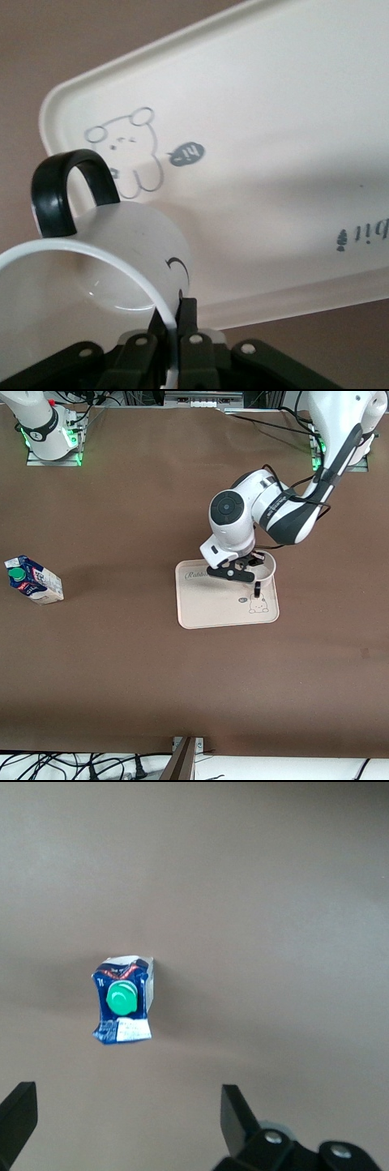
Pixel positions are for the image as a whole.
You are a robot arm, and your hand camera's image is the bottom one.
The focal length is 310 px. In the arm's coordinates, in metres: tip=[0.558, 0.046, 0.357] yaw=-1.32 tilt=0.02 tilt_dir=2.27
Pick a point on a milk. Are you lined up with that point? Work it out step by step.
Milk: at (123, 1001)
Going straight down, the gripper lands at: (143, 1016)
Offset right in the picture: about -0.021 m
Offset up in the picture: about 0.017 m
Picture right, in the arm's axes = (cos(yaw), sin(yaw)) = (cos(-1.32), sin(-1.32)) = (0.248, -0.969)
Picture up, in the arm's axes = (-sin(yaw), cos(yaw)) = (0.969, 0.248)
Move = offset right * picture right + offset up * picture up = -0.021 * (0.248, -0.969) + 0.017 * (0.969, 0.248) = (0.011, 0.025) m
New position = tip + move = (0.558, 0.046) + (0.011, 0.025) = (0.569, 0.071) m
Distance to move = sqrt(0.011^2 + 0.025^2) = 0.027 m
Lined up (within 0.02 m)? 0.027 >= 0.02, so no
